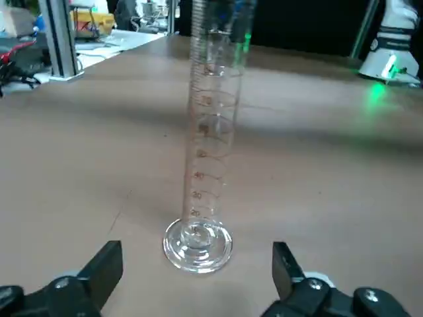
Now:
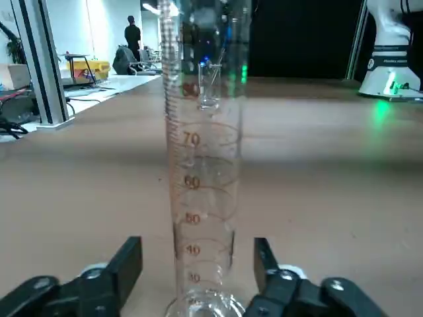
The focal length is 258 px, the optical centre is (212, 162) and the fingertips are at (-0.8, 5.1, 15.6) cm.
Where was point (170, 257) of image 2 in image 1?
[178, 194]
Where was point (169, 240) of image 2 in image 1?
[177, 182]
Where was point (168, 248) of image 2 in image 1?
[173, 188]
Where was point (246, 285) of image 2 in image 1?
[230, 224]
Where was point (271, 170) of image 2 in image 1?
[264, 135]
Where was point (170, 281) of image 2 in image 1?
[175, 209]
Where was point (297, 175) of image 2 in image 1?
[287, 143]
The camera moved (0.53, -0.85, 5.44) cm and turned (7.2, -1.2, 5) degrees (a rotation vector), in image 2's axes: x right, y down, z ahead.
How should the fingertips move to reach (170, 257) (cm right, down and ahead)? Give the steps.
In image 1: (178, 194)
Lens distortion: small
With the camera's turn undone = (178, 194) rotated by (-7.2, 1.2, -5) degrees = (187, 230)
Disparity in y = 230 - 257 = -27 px
Pixels from centre = 230 - 162 = 68 px
Depth = (focal length * move down - pixels from centre * move ahead) / disparity = (258 * (-0.85) - 68 * 5.44) / (-27) = (-219.3 - 369.92) / (-27) = -589.22 / (-27) = 21.8 cm
Right of the camera ≈ -3.6 cm
Down from the camera ≈ 8.2 cm
From the fingertips = (right, down, depth) - fingertips = (-3.6, 8.2, 21.8) - (-0.8, 5.1, 15.6) = (-2.8, 3.1, 6.2) cm
Between the fingers? no
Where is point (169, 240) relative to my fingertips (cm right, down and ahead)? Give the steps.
In image 1: (177, 182)
Lens distortion: small
With the camera's turn undone = (177, 182) rotated by (-7.2, 1.2, -5) degrees = (185, 218)
Disparity in y = 218 - 240 = -22 px
Pixels from centre = 218 - 162 = 56 px
Depth = (focal length * move down - pixels from centre * move ahead) / disparity = (258 * (-0.85) - 56 * 5.44) / (-22) = (-219.3 - 304.64) / (-22) = -523.94 / (-22) = 23.8 cm
Right of the camera = (x - centre x) * depth / focal length = (169 - 212) * 23.8 / 258 = -4.0 cm
Down from the camera = (y - centre y) * depth / focal length = (240 - 162) * 23.8 / 258 = 7.2 cm
From the fingertips = (right, down, depth) - fingertips = (-4.0, 7.2, 23.8) - (-0.8, 5.1, 15.6) = (-3.2, 2.1, 8.2) cm
Between the fingers? no
